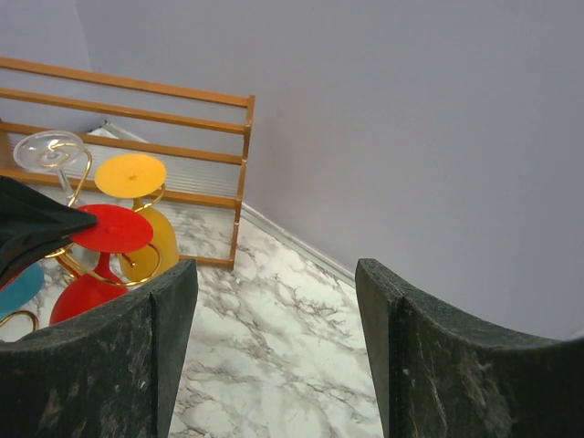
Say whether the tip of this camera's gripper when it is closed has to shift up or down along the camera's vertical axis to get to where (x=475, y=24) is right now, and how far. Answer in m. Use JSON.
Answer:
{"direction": "up", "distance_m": 0.263}

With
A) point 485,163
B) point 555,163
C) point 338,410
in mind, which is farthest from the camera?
point 338,410

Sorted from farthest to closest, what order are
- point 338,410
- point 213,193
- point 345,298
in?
1. point 213,193
2. point 345,298
3. point 338,410

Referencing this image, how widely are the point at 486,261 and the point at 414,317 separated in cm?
61.6

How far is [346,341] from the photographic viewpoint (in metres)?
0.69

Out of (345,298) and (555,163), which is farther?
(345,298)

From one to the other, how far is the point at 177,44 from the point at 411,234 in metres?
0.59

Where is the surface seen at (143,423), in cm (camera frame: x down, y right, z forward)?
(5.3, -3.9, 9.2)

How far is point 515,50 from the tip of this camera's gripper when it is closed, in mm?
458

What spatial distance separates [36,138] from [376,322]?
46.5 cm

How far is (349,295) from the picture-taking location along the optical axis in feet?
2.52

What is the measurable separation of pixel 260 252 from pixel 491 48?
0.56 m

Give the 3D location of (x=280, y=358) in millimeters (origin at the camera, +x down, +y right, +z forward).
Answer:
(249, -24, 649)

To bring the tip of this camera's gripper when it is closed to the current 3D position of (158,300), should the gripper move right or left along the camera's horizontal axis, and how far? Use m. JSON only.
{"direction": "left", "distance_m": 0.032}

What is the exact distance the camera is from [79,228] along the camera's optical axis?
30.1 cm

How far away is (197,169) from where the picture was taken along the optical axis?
796mm

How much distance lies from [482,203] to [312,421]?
44.7 cm

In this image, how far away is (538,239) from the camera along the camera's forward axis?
54.8 centimetres

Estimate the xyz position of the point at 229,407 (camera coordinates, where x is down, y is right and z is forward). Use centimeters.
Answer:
(30.2, -10.4, 57.8)

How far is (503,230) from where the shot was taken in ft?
1.88

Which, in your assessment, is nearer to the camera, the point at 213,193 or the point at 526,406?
the point at 526,406

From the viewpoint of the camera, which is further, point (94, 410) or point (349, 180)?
point (349, 180)

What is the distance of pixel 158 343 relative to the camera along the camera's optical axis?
4.02 inches

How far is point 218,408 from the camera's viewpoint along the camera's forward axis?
1.883ft

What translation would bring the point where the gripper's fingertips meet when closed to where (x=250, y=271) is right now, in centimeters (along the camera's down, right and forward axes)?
(8.9, -8.5, 61.2)

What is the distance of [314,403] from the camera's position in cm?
60.7

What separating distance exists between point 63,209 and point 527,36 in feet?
1.74
